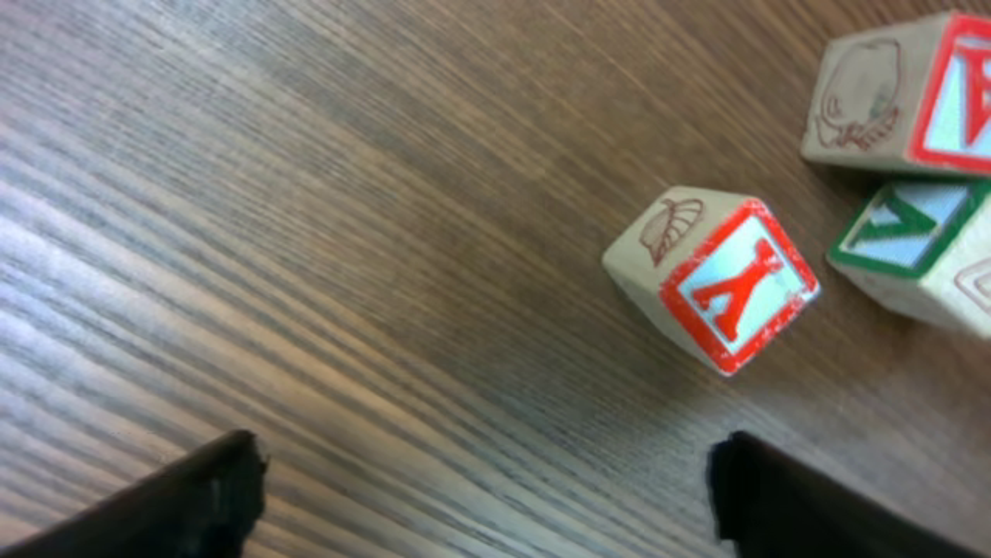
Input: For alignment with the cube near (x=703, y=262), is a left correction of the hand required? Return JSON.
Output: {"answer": false}
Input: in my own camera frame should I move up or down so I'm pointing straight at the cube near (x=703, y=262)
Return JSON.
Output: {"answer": "up"}
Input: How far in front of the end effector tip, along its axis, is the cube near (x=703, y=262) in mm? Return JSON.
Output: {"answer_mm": 22}
